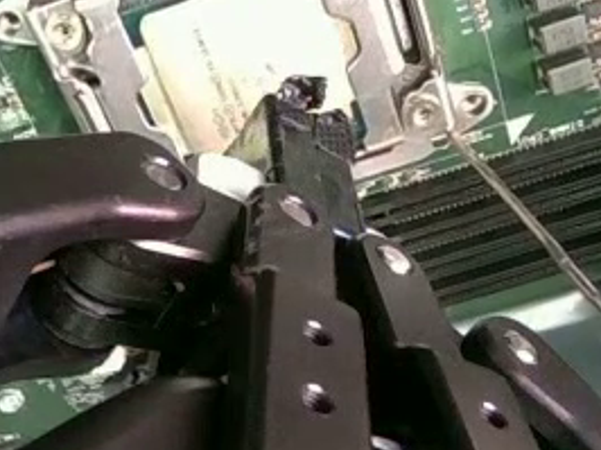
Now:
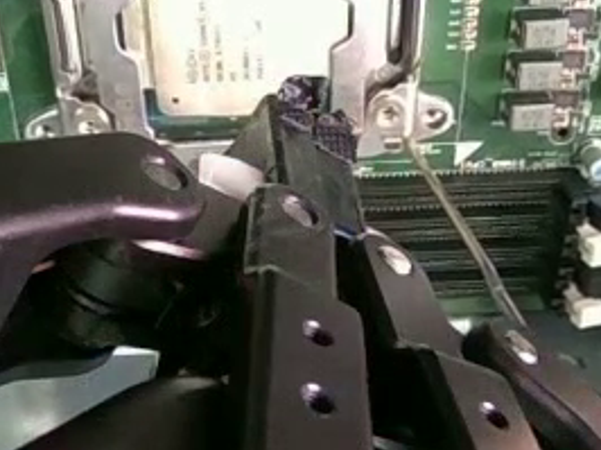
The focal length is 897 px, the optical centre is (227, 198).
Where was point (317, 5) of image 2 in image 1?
[319, 32]
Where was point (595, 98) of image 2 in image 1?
out of view
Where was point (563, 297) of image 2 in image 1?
out of view
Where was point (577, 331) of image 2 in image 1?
out of view
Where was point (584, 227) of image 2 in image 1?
out of view
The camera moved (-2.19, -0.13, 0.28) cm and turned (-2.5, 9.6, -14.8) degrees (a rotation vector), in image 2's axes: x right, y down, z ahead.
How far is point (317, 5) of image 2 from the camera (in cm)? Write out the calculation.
Match in image 1: (319, 32)
Lens distortion: small
Without the rotation = (319, 32) rotated by (2.5, -9.6, 14.8) degrees = (215, 3)
Parallax in x = 215 - 317 = -102 px
Pixels from centre = 215 - 227 = -12 px
Depth = (focal length * move right - pixels from centre * move ahead) / parallax = (897 * (-2.19) - (-12) * 0.28) / (-102) = (-1964.43 - (-3.36)) / (-102) = -1961.07 / (-102) = 19.2 cm
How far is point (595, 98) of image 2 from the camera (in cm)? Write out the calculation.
Match in image 1: out of view, so can't triangulate
Depth by eye ~ 21.4 cm
